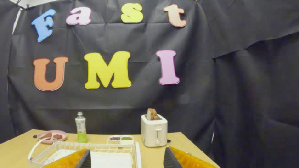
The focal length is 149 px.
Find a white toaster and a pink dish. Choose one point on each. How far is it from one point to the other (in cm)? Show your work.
White toaster: at (154, 130), depth ~ 73.4 cm
Pink dish: at (55, 135), depth ~ 87.3 cm
Offset in the image plane ~ 63.6 cm
Depth offset = 87.3 - 73.4 = 13.9 cm
Distance = sqrt(offset in the image plane**2 + depth offset**2) = sqrt(63.6**2 + 13.9**2) = 65.1 cm
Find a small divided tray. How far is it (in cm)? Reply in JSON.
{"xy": [121, 139], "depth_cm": 85.7}
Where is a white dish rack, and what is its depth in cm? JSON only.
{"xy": [110, 163], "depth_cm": 54.7}
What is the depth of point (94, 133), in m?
1.06
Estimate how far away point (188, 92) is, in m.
1.09
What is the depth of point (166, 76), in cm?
108.9
